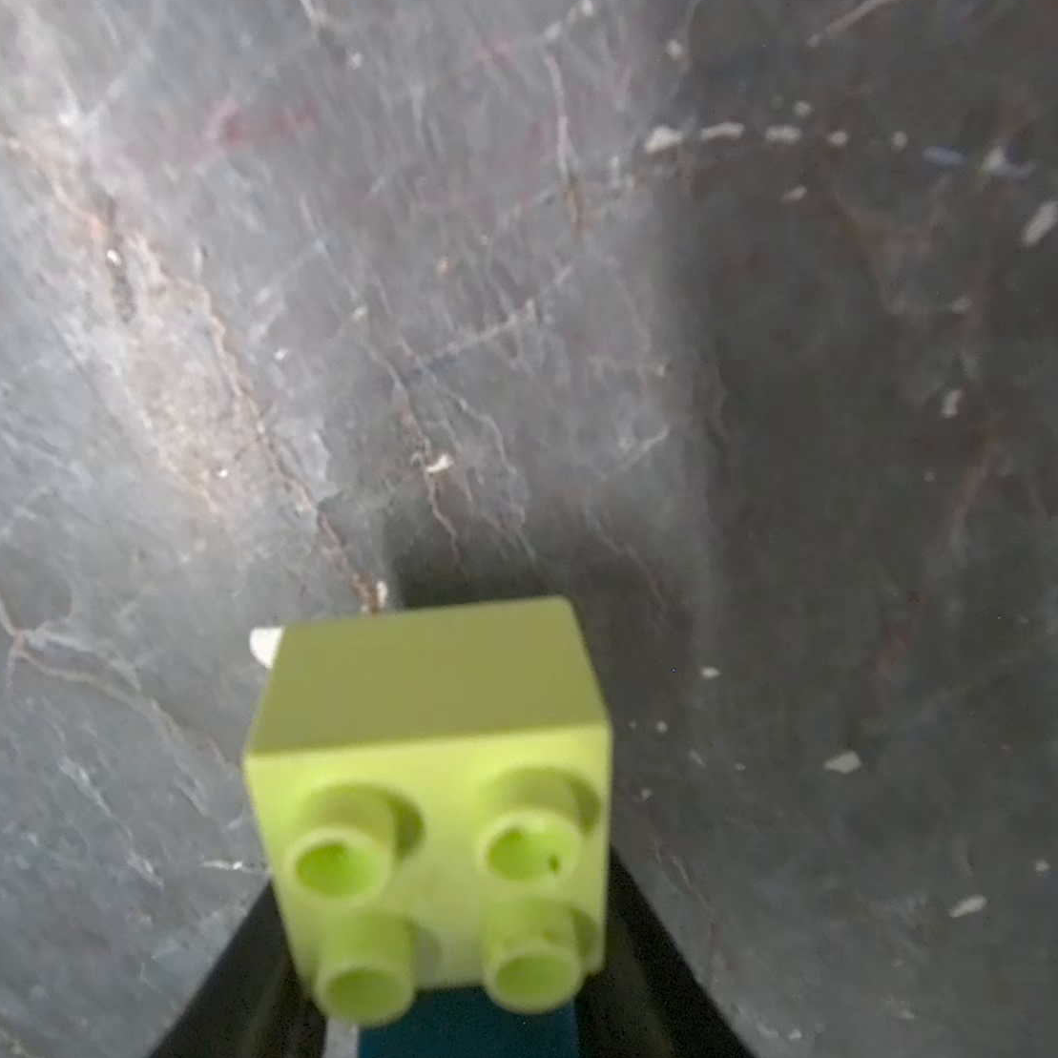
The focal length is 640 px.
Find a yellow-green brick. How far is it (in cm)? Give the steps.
Pixel: (376, 754)
Edge pixels: (260, 830), (610, 799)
Apparent size = √((610 - 260)² + (830 - 799)²) = 351 px
Actual size ≈ 3.2 cm
Depth = focal length × actual size / apparent size = 640 × 3.2 / 351 = 5.8 cm
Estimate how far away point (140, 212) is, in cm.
7.3
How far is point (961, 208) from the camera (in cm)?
7.5
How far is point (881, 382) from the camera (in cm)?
8.3
